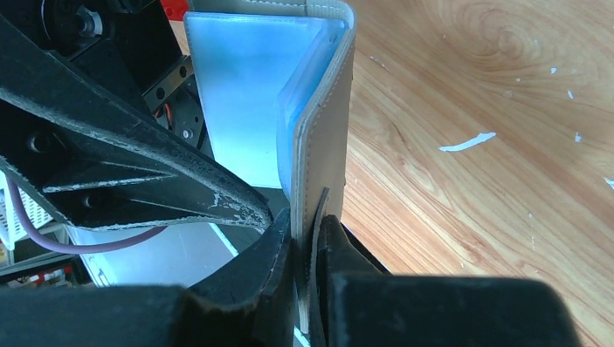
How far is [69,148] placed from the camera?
0.138m

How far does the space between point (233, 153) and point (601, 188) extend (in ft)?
0.569

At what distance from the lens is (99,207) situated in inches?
5.99

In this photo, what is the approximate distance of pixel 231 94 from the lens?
0.142 metres

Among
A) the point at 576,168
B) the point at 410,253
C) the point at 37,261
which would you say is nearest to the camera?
the point at 576,168

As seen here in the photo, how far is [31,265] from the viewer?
3.615 meters

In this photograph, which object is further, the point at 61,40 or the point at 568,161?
the point at 568,161

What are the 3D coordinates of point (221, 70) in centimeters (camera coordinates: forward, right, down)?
(13.7, -3.1, -3.7)

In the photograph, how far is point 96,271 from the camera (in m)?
0.771

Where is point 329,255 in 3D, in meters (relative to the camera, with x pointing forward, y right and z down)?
(0.095, 0.006, 0.021)

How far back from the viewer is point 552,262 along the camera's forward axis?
19.4cm

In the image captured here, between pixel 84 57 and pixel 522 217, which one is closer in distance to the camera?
pixel 84 57

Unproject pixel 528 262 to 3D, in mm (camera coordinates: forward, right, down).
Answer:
(202, 124, 50)

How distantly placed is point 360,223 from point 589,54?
17.3 cm

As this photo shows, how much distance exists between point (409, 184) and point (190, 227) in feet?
0.997

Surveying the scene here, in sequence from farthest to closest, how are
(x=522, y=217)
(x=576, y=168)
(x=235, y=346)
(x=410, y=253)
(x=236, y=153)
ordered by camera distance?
(x=410, y=253), (x=522, y=217), (x=576, y=168), (x=236, y=153), (x=235, y=346)

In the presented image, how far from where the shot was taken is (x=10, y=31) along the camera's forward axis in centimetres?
10.5

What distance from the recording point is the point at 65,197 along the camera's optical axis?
0.141 metres

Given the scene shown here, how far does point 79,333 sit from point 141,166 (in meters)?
0.109

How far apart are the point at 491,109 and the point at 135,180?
178 mm

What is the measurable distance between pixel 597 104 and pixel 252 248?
0.564 feet

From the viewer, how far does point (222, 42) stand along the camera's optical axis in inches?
5.10

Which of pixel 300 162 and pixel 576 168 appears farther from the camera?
pixel 576 168
